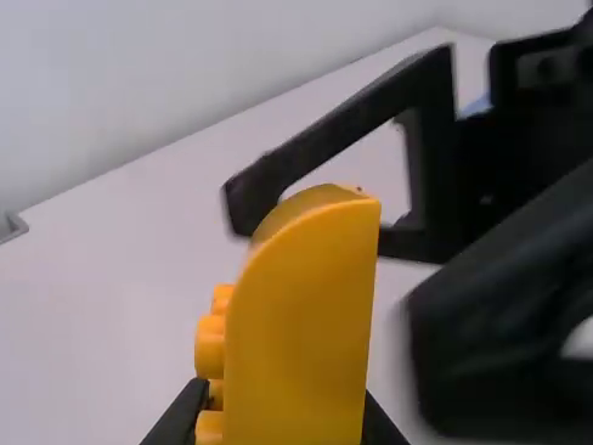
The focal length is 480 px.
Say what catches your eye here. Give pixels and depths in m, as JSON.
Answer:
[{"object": "block", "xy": [300, 345], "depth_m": 0.064}]

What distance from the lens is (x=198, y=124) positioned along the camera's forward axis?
56.5cm

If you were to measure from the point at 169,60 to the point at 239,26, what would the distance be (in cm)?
10.4

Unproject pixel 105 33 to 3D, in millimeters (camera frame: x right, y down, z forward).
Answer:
(-175, -173, 426)

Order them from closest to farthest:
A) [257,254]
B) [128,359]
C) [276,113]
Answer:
[257,254]
[128,359]
[276,113]

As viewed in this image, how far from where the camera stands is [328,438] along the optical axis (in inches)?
2.57

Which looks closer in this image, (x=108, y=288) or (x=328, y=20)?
(x=108, y=288)

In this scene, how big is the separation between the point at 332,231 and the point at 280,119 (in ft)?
1.732

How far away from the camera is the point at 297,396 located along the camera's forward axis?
0.211 feet

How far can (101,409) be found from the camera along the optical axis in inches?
10.74

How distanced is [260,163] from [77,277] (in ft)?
0.938

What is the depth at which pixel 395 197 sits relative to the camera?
457 millimetres

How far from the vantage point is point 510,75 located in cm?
14.3

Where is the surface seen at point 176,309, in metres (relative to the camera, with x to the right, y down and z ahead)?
(-0.086, 0.062, 0.335)

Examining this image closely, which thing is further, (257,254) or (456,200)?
(456,200)

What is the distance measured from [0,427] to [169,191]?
0.798ft

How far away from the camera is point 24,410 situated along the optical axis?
269 mm

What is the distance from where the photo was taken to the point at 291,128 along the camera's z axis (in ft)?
1.829
